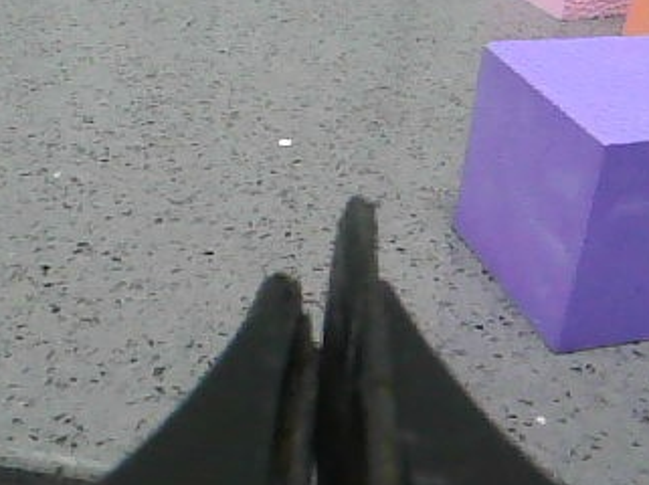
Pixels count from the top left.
In camera coordinates, point (597, 380) has a depth of 24.3 centimetres.
Taking point (207, 433) as the reference, point (164, 334) is farther away by 15.8 centimetres.
Weighing point (520, 140) against point (174, 17) for camera distance, the nearer is point (520, 140).
The camera sees point (358, 49) at a depth of 41.0 centimetres.
Along the camera's viewing axis, point (536, 231) is 25.2 centimetres out.
